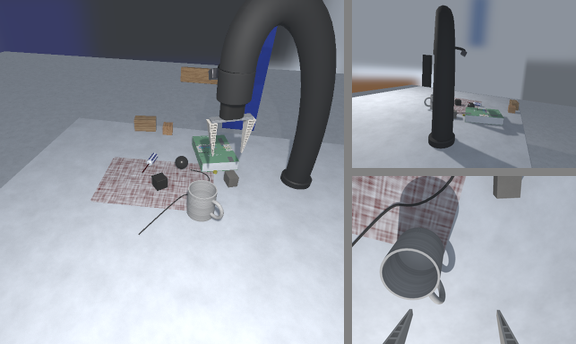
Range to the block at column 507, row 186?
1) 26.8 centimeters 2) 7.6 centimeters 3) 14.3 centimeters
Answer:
1
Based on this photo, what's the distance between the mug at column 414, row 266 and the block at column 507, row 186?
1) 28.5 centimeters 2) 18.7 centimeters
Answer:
2
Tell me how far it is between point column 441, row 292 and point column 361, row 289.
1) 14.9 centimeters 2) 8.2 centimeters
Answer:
1
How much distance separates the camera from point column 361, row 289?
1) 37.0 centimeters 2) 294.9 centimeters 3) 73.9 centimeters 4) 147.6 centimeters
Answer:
1
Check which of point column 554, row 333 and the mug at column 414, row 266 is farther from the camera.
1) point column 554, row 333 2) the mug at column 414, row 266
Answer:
1
